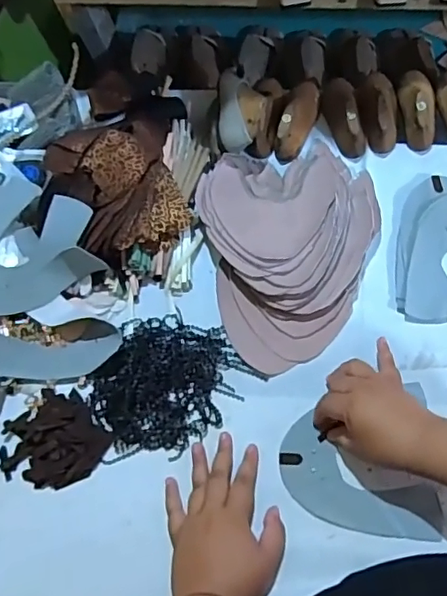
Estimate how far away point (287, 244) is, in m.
0.655
